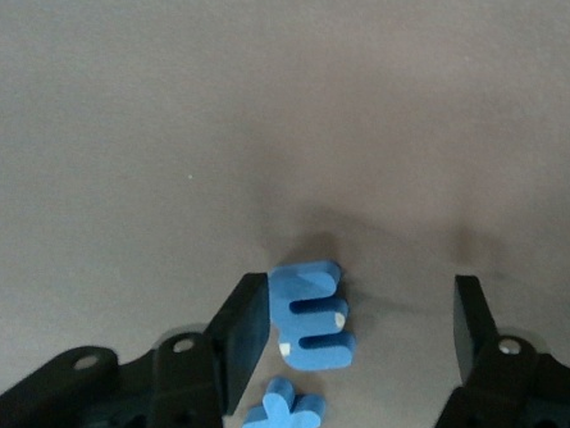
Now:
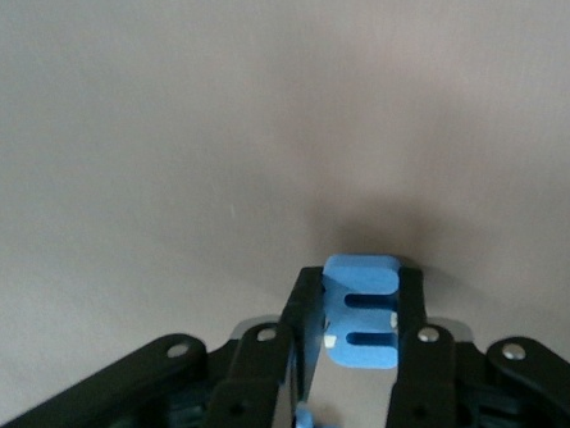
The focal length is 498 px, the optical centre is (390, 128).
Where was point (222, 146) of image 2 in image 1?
[173, 111]
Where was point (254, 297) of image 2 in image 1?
[221, 267]
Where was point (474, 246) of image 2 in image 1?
[439, 194]
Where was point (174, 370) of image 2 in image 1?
on the gripper
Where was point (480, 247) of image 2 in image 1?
[445, 195]
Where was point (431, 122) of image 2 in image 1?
[381, 68]
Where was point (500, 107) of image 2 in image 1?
[450, 46]
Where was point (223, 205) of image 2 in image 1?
[180, 173]
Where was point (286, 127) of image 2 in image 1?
[235, 85]
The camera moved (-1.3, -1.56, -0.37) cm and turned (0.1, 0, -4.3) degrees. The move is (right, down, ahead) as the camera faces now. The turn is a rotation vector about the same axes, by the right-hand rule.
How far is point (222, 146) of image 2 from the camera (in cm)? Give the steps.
Match in image 1: (173, 111)
Lens distortion: small
With the camera's turn undone = (173, 111) rotated by (-0.1, 0, 4.3) degrees = (175, 96)
Disparity in y = 96 - 146 = -50 px
Pixels from centre = 96 - 128 = -32 px
Depth = (focal length * move down - pixels from centre * move ahead) / disparity = (498 * (-1.56) - (-32) * (-0.37)) / (-50) = (-776.88 - 11.84) / (-50) = -788.72 / (-50) = 15.8 cm
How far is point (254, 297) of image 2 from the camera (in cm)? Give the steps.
Match in image 1: (221, 267)
Lens distortion: small
With the camera's turn undone = (221, 267) rotated by (-0.1, 0, 4.3) degrees = (211, 255)
Disparity in x = 211 - 254 = -43 px
Pixels from centre = 211 - 390 = -179 px
Depth = (focal length * move right - pixels from centre * move ahead) / disparity = (498 * (-1.3) - (-179) * (-0.37)) / (-43) = (-647.4 - 66.23) / (-43) = -713.63 / (-43) = 16.6 cm
